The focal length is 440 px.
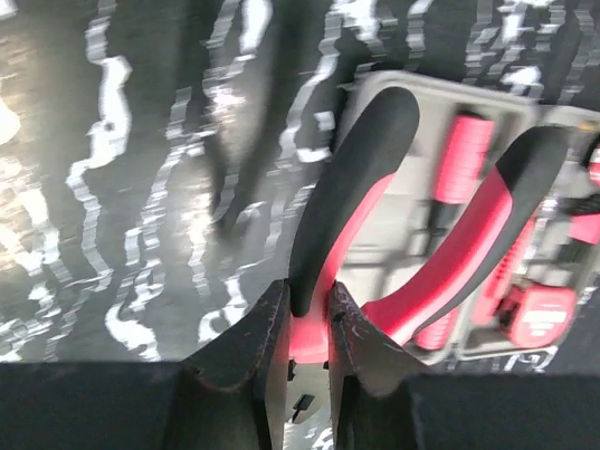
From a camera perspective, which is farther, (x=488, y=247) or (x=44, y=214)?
(x=44, y=214)

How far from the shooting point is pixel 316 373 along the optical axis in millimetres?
171

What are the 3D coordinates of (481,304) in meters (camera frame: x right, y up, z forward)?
(0.142, -0.062, 0.335)

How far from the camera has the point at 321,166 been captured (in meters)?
0.258

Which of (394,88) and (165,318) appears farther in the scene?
(165,318)

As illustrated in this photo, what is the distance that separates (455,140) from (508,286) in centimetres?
15.0

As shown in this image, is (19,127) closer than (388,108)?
No

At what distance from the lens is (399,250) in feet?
0.966

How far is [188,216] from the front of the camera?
0.244 meters

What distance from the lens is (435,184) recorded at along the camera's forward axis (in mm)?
276

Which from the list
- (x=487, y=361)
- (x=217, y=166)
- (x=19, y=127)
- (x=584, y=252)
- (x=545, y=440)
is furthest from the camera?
(x=487, y=361)

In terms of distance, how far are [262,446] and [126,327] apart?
218 millimetres

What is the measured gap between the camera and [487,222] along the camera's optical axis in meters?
0.121

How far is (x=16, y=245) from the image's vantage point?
0.722 ft

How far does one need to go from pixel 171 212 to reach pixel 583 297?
1.282 ft

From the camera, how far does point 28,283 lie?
0.230m

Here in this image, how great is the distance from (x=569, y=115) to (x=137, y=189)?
26.8 cm

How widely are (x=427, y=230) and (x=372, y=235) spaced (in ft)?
0.120

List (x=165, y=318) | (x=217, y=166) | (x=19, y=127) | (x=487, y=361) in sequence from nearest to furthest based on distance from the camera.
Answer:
1. (x=19, y=127)
2. (x=217, y=166)
3. (x=165, y=318)
4. (x=487, y=361)

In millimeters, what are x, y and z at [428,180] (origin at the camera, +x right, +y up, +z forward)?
(82, 29, 277)

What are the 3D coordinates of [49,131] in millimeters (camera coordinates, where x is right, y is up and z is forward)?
(-116, 43, 204)

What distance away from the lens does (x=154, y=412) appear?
0.032m

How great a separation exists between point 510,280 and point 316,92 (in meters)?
0.220
